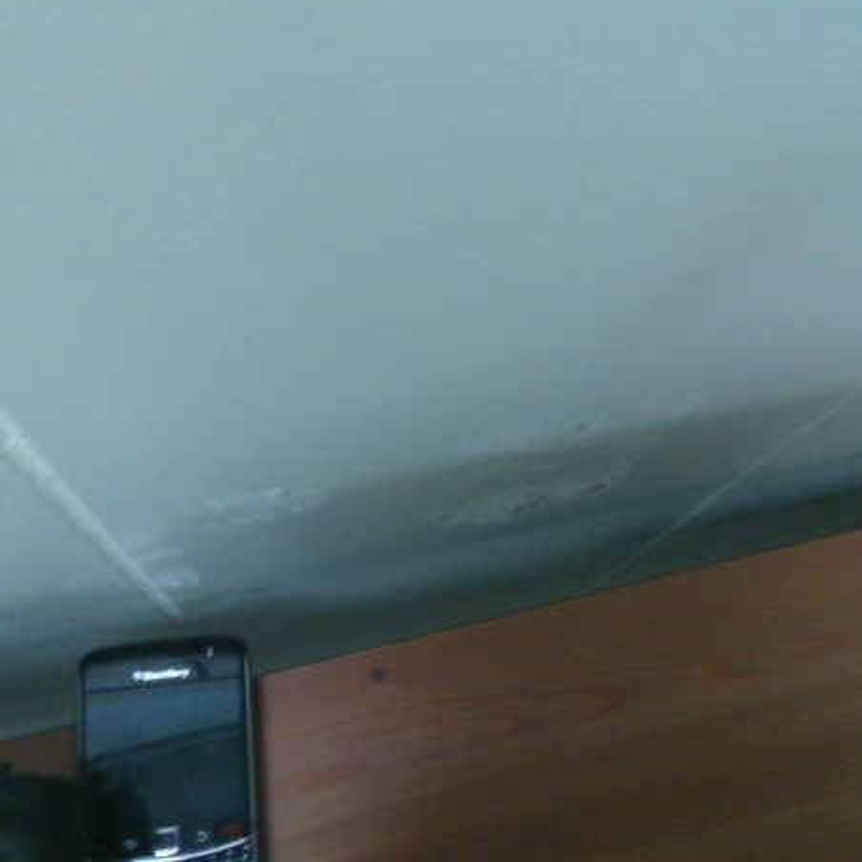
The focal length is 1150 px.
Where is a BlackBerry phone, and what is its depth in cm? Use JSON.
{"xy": [168, 748], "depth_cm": 39.5}
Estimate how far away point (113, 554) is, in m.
0.341
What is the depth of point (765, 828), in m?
0.408
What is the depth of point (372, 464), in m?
0.324
